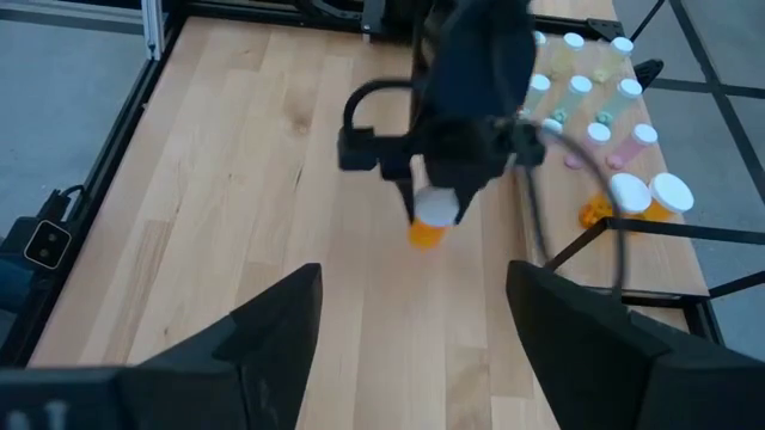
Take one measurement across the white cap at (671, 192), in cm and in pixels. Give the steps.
True size ≈ 4.4 cm
Edge pixels: (656, 177), (688, 209)
Apparent size = √((688 - 656)² + (209 - 177)²) = 45 px
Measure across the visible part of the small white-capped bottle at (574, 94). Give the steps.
True size ≈ 6.3 cm
Edge pixels: (560, 122), (585, 76)
Apparent size = √((585 - 560)² + (122 - 76)²) = 52 px
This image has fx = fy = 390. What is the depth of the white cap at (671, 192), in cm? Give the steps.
Distance = focal length · true size / apparent size = 390 · 4.4 / 45 = 38.1 cm
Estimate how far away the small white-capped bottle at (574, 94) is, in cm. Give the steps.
Distance = focal length · true size / apparent size = 390 · 6.3 / 52 = 47.2 cm
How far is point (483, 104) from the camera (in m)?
0.238
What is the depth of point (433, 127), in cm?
29.5
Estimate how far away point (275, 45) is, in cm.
62.0
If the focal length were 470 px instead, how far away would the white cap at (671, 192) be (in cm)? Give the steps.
Distance = focal length · true size / apparent size = 470 · 4.4 / 45 = 46.0 cm
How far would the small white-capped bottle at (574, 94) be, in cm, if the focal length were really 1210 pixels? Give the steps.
Distance = focal length · true size / apparent size = 1210 · 6.3 / 52 = 146.6 cm
